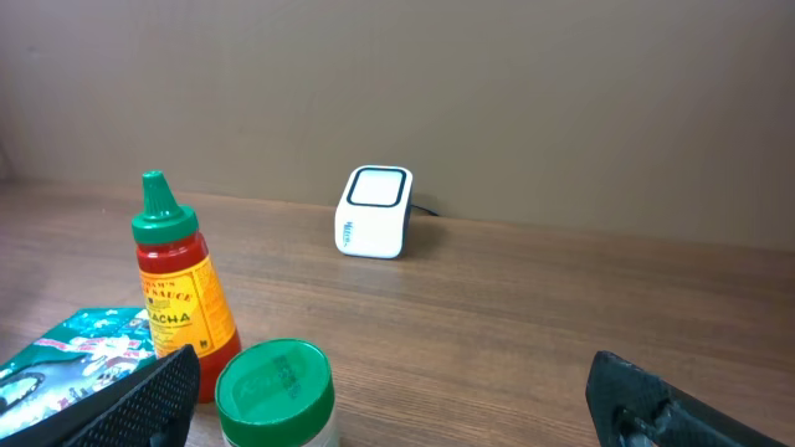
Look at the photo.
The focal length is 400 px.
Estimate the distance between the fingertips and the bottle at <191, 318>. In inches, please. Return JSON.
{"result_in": 9.4}

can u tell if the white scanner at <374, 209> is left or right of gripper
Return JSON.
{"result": "left"}

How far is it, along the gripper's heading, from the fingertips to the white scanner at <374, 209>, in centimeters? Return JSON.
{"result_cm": 40.4}

